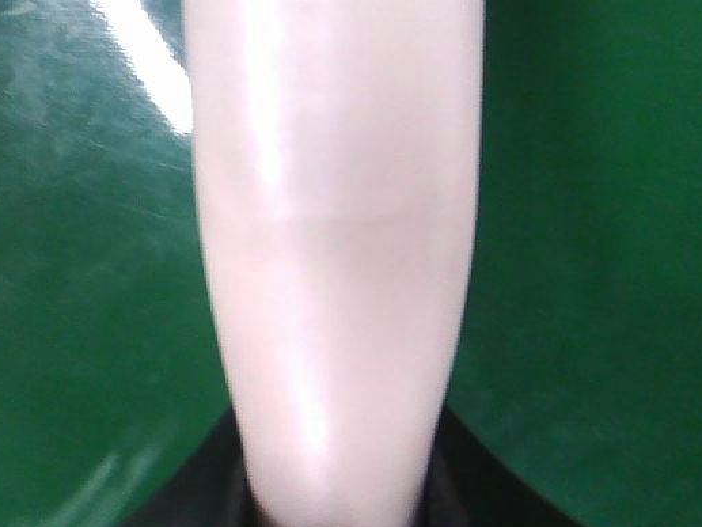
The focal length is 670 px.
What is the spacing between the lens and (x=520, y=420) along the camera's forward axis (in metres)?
0.206

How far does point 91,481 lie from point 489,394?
128mm

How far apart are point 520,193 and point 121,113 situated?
0.113 meters

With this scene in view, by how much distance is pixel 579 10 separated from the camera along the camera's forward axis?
0.585ft

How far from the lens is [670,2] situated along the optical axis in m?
0.178

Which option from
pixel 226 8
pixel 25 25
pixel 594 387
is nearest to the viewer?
pixel 226 8

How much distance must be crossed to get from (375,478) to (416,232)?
3.4 cm

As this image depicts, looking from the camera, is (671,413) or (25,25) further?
(671,413)

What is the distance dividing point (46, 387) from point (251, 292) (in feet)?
0.477

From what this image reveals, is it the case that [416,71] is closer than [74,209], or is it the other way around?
[416,71]

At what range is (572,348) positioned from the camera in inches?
7.89

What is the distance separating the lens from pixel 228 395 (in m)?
0.206

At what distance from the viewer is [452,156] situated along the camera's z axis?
0.330 ft

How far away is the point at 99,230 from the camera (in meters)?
0.194

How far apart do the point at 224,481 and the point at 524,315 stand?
133 millimetres

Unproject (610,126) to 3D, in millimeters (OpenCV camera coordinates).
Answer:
(70, -37, 185)

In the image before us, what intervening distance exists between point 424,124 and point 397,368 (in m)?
0.035

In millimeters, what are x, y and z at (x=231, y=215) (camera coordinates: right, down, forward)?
(-16, -6, 88)

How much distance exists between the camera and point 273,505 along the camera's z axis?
0.094m

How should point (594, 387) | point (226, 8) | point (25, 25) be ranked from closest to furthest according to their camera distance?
point (226, 8) → point (25, 25) → point (594, 387)

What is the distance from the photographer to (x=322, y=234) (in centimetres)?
8.8

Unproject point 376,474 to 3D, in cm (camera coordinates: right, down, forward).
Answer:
(0.4, 2.9, 9.3)

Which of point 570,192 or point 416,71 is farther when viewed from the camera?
point 570,192
